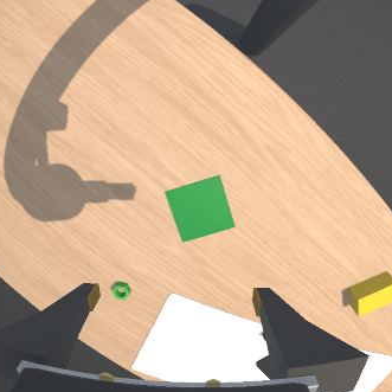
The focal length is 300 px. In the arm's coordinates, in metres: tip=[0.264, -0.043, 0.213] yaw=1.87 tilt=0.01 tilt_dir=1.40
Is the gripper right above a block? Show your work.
Block: pixel (373, 294)
Going straight down, the gripper lands at: (189, 180)
Gap right in the picture ≈ 0.306 m
Gap up in the picture ≈ -0.175 m
Picture right, in the arm's axes = (cos(yaw), sin(yaw)) = (cos(1.87), sin(1.87)) = (-0.295, 0.956)
Picture up, in the arm's axes = (-sin(yaw), cos(yaw)) = (-0.956, -0.295)
Move = gap right × picture right + gap up × picture up = 0.306 × (-0.295, 0.956) + (-0.175) × (-0.956, -0.295) = (0.077, 0.344) m
Target = tip + move = (0.264, -0.043) + (0.077, 0.344) = (0.341, 0.301) m
Distance to move = √(0.077² + 0.344²) = 0.353 m
Lined up (within 0.02 m)? 0.353 ≥ 0.02, so no
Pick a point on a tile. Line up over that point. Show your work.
Tile: pixel (200, 208)
Going straight down, the gripper lands at: (189, 180)
Gap right in the picture ≈ 0.017 m
Gap up in the picture ≈ -0.040 m
Picture right, in the arm's axes = (cos(yaw), sin(yaw)) = (cos(1.87), sin(1.87)) = (-0.295, 0.956)
Picture up, in the arm's axes = (-sin(yaw), cos(yaw)) = (-0.956, -0.295)
Move = gap right × picture right + gap up × picture up = 0.017 × (-0.295, 0.956) + (-0.040) × (-0.956, -0.295) = (0.033, 0.028) m
Target = tip + move = (0.264, -0.043) + (0.033, 0.028) = (0.297, -0.015) m
Distance to move = √(0.033² + 0.028²) = 0.043 m
Lined up before the move (within 0.02 m)? 0.043 ≥ 0.02, so no
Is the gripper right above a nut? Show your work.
Nut: pixel (120, 294)
Going straight down, the gripper lands at: (189, 180)
Gap right in the picture ≈ -0.110 m
Gap up in the picture ≈ -0.186 m
Picture right, in the arm's axes = (cos(yaw), sin(yaw)) = (cos(1.87), sin(1.87)) = (-0.295, 0.956)
Picture up, in the arm's axes = (-sin(yaw), cos(yaw)) = (-0.956, -0.295)
Move = gap right × picture right + gap up × picture up = -0.110 × (-0.295, 0.956) + (-0.186) × (-0.956, -0.295) = (0.210, -0.050) m
Target = tip + move = (0.264, -0.043) + (0.210, -0.050) = (0.474, -0.093) m
Distance to move = √(0.210² + (-0.050)²) = 0.216 m
Lined up (within 0.02 m)? 0.216 ≥ 0.02, so no
